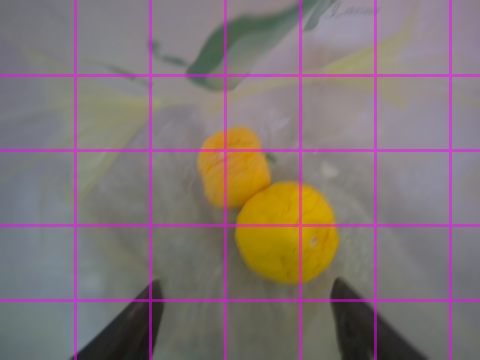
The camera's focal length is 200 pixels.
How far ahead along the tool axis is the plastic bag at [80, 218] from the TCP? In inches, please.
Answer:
3.4 in.
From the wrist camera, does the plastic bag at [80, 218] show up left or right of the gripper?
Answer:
Left.
